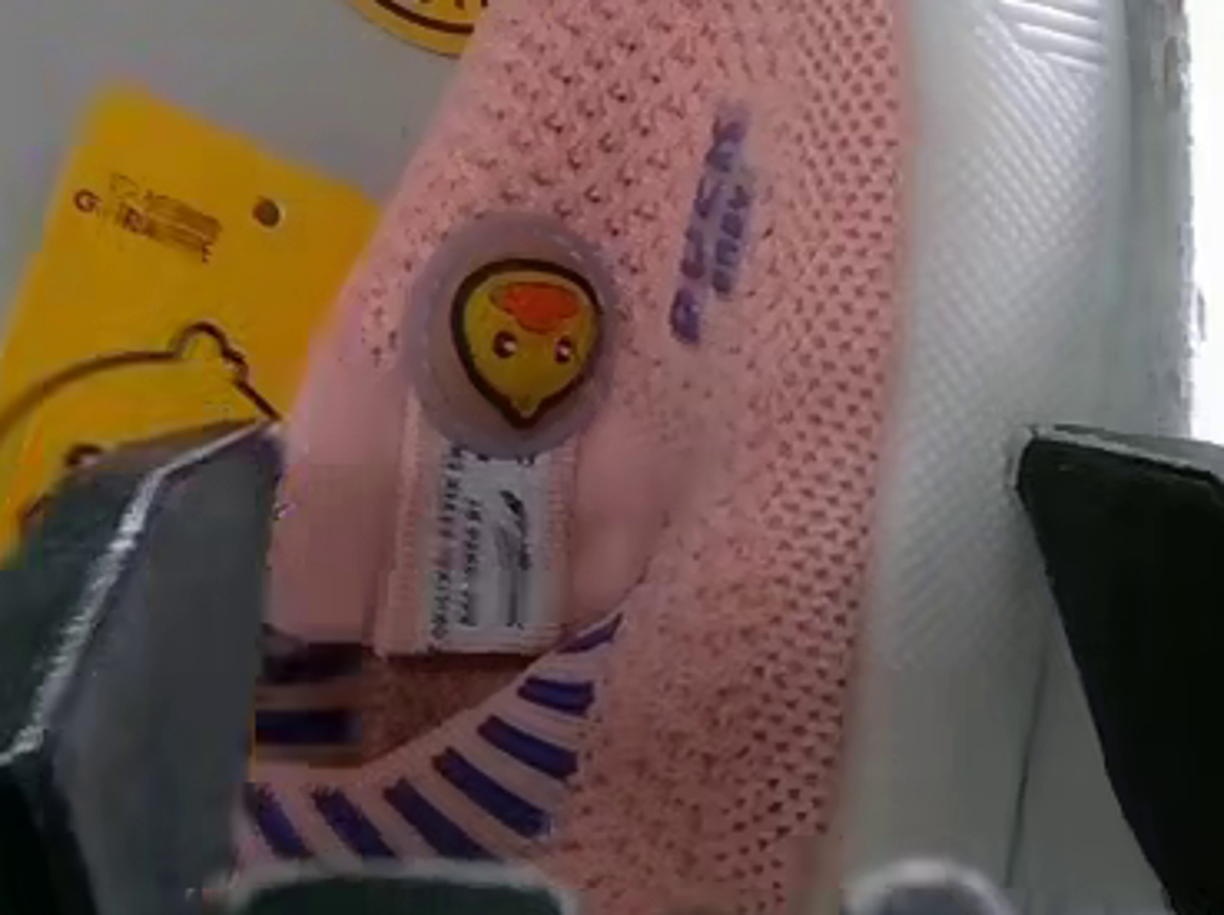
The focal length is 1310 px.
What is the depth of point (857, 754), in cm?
9.4
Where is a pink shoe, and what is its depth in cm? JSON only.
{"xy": [724, 286], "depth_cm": 11.5}
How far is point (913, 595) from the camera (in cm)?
9.8
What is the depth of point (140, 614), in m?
0.071
